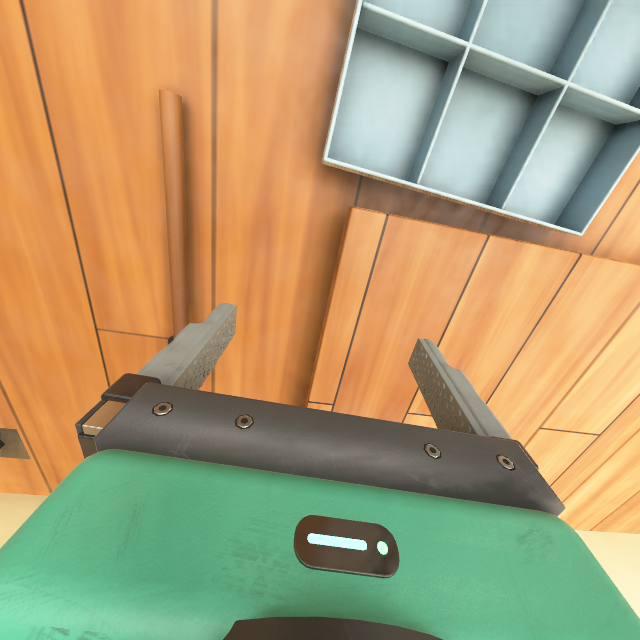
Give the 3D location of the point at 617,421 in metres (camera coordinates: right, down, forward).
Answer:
(0.380, 0.130, 0.338)

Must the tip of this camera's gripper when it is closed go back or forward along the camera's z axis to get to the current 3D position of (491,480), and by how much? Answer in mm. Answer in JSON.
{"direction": "back", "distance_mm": 98}

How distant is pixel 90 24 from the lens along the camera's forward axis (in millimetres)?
190

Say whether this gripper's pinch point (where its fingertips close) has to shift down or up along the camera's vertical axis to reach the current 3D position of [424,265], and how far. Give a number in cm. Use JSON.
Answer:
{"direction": "up", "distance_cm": 5.8}

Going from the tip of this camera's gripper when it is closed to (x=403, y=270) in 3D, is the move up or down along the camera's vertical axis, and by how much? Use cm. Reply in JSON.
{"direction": "up", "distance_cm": 5.4}

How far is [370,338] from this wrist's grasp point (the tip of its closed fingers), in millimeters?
114

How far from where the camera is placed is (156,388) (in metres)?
0.073

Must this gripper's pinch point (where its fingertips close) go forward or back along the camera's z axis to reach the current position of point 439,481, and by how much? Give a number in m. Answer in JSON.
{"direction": "back", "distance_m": 0.101}

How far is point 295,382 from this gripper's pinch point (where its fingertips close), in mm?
201

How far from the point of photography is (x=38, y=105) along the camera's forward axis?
8.24 inches

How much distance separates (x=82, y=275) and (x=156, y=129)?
0.543ft

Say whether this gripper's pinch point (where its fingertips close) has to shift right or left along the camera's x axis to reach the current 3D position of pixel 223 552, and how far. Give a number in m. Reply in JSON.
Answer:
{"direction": "left", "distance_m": 0.020}

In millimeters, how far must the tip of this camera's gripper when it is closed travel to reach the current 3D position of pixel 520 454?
108

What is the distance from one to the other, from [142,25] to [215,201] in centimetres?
12.0

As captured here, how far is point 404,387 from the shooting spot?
0.299 meters

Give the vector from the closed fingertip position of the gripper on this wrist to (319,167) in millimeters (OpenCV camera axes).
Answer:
(-4, -145, 71)

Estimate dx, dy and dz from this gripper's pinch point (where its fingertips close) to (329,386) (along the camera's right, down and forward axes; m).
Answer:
(0.007, 0.065, 0.130)

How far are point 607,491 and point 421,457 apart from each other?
0.724 meters

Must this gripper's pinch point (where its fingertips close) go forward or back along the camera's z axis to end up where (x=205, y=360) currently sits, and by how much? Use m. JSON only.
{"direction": "back", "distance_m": 0.046}

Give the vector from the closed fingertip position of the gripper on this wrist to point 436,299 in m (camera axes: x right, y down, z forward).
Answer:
(0.106, -0.029, 0.085)
